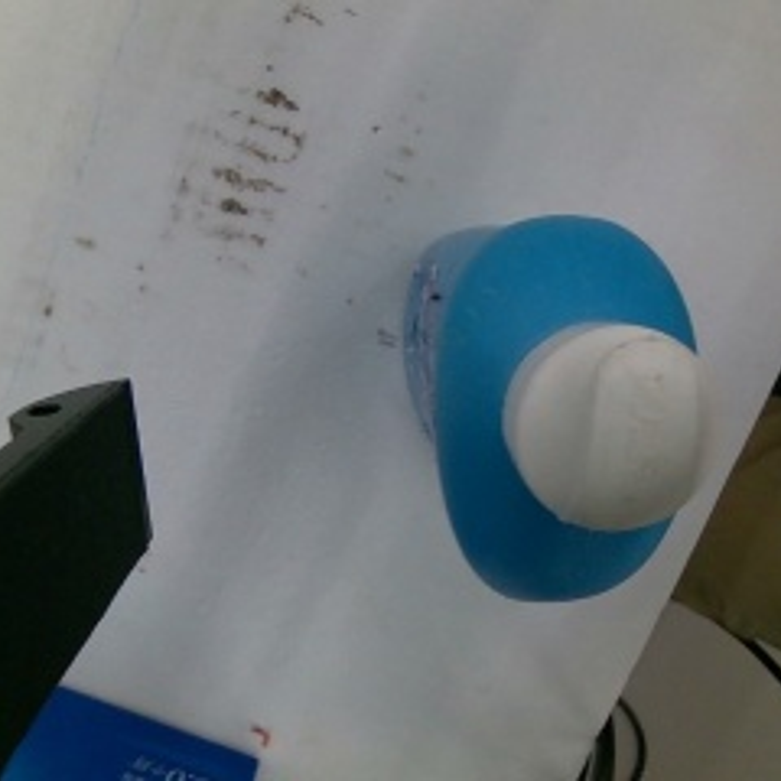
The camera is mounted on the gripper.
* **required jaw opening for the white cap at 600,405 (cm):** 3
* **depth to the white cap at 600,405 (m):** 0.10
